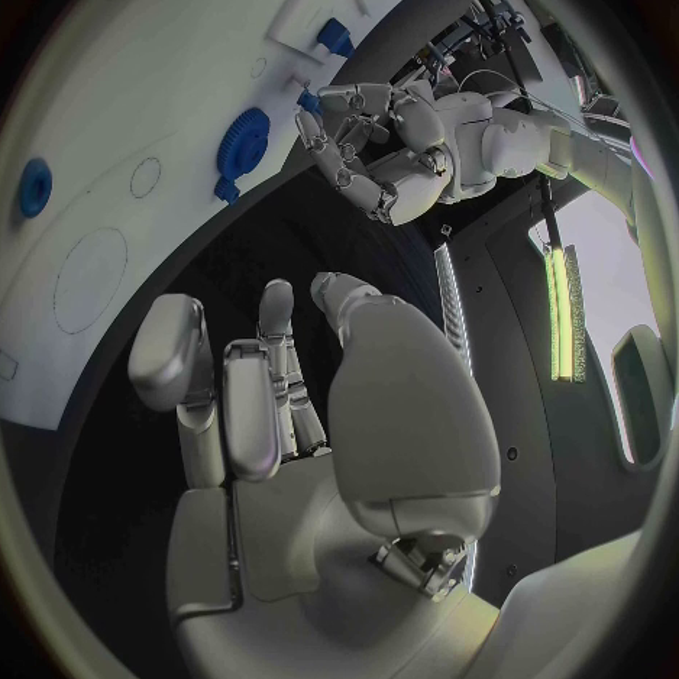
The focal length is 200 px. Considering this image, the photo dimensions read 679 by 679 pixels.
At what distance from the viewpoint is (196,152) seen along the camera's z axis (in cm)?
9.4

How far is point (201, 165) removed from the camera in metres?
0.110

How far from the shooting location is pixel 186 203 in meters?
0.121

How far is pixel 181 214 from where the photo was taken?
0.125 meters

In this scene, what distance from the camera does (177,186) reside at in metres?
0.099

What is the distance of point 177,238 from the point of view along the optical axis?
13.8 cm

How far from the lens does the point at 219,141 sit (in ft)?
0.354

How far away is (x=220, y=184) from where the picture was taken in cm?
14.7

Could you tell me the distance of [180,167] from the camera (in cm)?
8.9
